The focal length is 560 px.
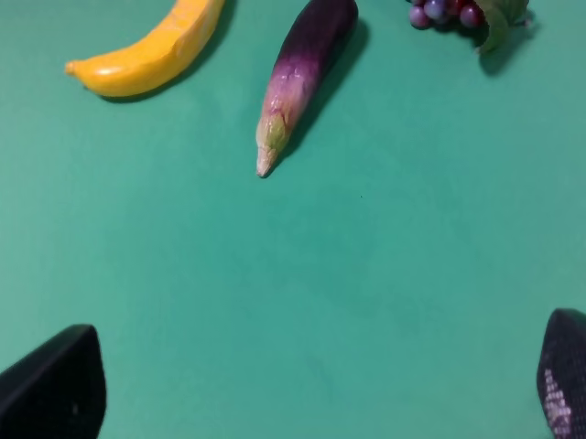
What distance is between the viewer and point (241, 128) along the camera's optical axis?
17.20 inches

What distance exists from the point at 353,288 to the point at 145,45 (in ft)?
0.82

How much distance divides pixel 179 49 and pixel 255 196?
0.14 metres

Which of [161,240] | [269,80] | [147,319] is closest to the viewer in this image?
[147,319]

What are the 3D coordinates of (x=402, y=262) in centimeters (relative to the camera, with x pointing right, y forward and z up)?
(7.5, 38.0, -3.1)

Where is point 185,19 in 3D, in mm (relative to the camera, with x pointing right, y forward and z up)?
(-86, 451, 159)

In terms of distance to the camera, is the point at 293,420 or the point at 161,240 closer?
the point at 293,420

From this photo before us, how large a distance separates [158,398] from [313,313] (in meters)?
0.11

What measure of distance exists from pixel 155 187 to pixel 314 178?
0.12 metres

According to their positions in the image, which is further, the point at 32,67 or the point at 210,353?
the point at 32,67

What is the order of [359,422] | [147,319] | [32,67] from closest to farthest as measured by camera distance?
[359,422]
[147,319]
[32,67]

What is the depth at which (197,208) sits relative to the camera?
40.4 cm

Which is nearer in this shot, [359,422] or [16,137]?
[359,422]

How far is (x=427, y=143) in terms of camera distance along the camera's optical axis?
16.70 inches

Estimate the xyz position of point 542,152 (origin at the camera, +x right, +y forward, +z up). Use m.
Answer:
(0.185, 0.417, 0.048)

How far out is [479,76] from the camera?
45.4cm

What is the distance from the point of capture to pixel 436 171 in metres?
0.41

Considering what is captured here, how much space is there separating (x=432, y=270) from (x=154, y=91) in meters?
0.26

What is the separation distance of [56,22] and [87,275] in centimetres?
25.2

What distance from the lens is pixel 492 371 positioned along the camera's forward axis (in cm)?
34.4

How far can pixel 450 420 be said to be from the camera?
1.088 feet

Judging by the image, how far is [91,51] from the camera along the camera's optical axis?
48.0 centimetres

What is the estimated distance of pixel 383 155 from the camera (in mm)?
421
